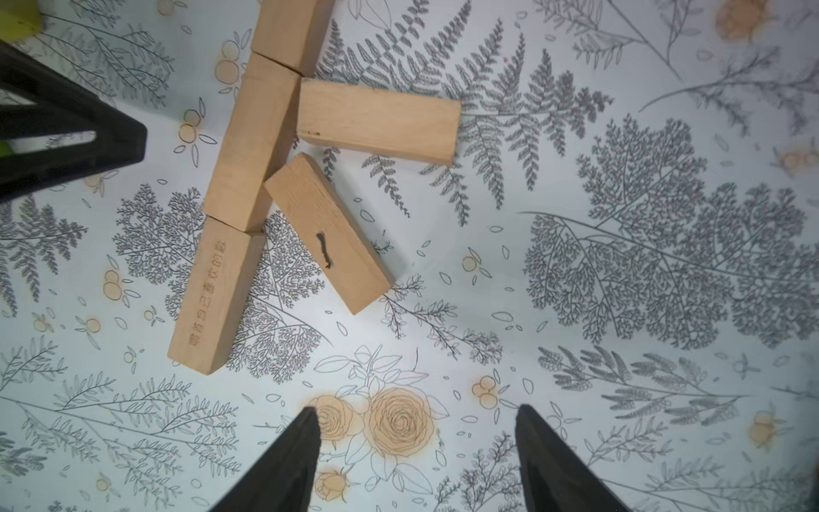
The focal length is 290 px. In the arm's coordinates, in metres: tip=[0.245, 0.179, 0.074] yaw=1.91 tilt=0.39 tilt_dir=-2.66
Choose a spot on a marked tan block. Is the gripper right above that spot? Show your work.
Marked tan block: pixel (300, 189)
Spot straight below the gripper: (422, 347)
Error right in the image ≈ -0.060 m
Error up in the image ≈ 0.077 m
Image right, in the arm's axes = (cos(yaw), sin(yaw)) = (cos(1.91), sin(1.91)) = (-0.333, 0.943)
Image up, in the arm's axes = (-sin(yaw), cos(yaw)) = (-0.943, -0.333)
Move = error right · image right + error up · image up = -0.060 · (-0.333, 0.943) + 0.077 · (-0.943, -0.333) = (-0.053, -0.082) m
Target = tip + move = (0.245, 0.179) + (-0.053, -0.082) = (0.192, 0.097) m
Length of the move = √((-0.053)² + (-0.082)²) = 0.098 m
Lined up (within 0.02 m)? 0.098 ≥ 0.02, so no
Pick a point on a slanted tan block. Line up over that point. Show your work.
Slanted tan block: pixel (260, 135)
Spot straight below the gripper: (422, 347)
Error right in the image ≈ -0.078 m
Error up in the image ≈ 0.101 m
Image right, in the arm's axes = (cos(yaw), sin(yaw)) = (cos(1.91), sin(1.91)) = (-0.333, 0.943)
Image up, in the arm's axes = (-sin(yaw), cos(yaw)) = (-0.943, -0.333)
Move = error right · image right + error up · image up = -0.078 · (-0.333, 0.943) + 0.101 · (-0.943, -0.333) = (-0.069, -0.107) m
Target = tip + move = (0.245, 0.179) + (-0.069, -0.107) = (0.176, 0.072) m
Length of the move = √((-0.069)² + (-0.107)²) = 0.127 m
Lined up before the move (within 0.02 m)? 0.127 ≥ 0.02, so no
